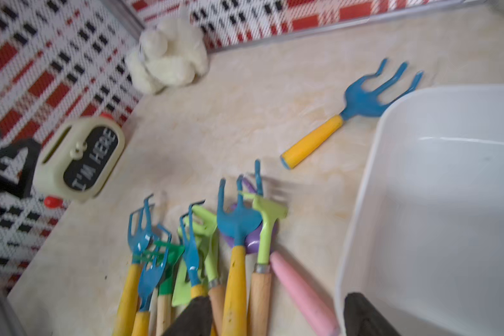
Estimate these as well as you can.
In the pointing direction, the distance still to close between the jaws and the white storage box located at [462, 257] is 9.1 cm.
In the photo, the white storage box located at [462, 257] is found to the right of the gripper.
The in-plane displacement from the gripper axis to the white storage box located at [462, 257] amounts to 17.3 cm right and 5.4 cm down.
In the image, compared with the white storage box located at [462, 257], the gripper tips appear lower.
